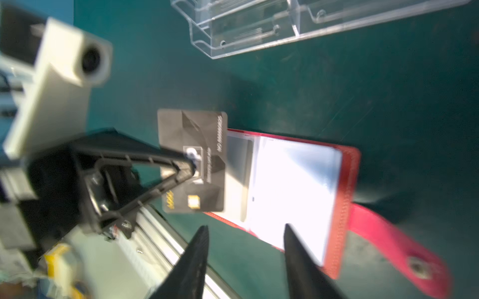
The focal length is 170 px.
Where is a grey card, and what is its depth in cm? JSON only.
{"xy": [192, 132], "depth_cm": 13.3}
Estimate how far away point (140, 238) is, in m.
0.319
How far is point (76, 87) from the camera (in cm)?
11.1
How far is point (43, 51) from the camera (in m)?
0.095
